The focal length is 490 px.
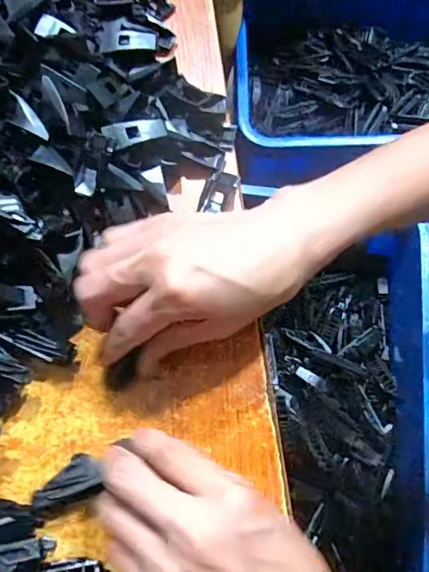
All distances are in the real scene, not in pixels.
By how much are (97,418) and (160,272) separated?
0.362 ft

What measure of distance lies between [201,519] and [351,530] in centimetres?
46.5

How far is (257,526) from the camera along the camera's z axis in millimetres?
207

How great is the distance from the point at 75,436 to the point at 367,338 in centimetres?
48.9

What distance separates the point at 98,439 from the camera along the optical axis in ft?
0.936

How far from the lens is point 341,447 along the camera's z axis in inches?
24.63

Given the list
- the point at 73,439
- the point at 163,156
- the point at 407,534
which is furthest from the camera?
the point at 407,534

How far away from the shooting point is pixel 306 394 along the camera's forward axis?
653 mm

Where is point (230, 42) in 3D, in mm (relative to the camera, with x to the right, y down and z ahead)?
(23, -368, 708)

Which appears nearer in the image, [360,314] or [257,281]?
[257,281]

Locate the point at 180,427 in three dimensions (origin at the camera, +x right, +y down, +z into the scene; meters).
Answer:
(-0.020, 0.080, 0.286)

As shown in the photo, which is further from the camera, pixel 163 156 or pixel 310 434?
pixel 310 434

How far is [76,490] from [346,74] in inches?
27.96

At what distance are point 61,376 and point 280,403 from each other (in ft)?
1.329

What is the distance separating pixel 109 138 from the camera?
0.297 meters

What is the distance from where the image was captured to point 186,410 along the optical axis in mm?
288

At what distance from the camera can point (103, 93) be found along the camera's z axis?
0.990 feet

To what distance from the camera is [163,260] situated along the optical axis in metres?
0.231

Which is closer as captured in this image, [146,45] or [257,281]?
[257,281]

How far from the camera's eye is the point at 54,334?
0.287 metres

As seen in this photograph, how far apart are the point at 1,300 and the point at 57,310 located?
0.103 feet

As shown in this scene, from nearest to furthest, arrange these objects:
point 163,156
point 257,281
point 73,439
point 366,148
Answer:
point 257,281 < point 73,439 < point 163,156 < point 366,148

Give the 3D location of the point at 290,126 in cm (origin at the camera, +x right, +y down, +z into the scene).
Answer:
(11.8, -25.0, 74.7)
